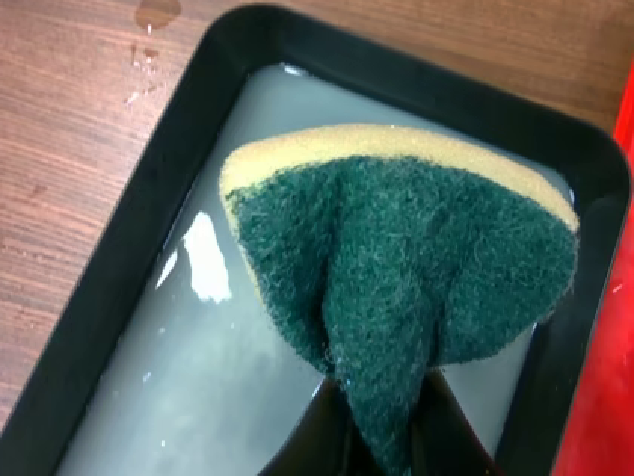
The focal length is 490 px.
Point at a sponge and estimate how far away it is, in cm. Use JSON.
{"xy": [408, 234], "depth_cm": 6.8}
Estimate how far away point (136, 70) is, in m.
0.243
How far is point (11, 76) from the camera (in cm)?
23.9
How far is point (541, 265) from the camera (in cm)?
7.2
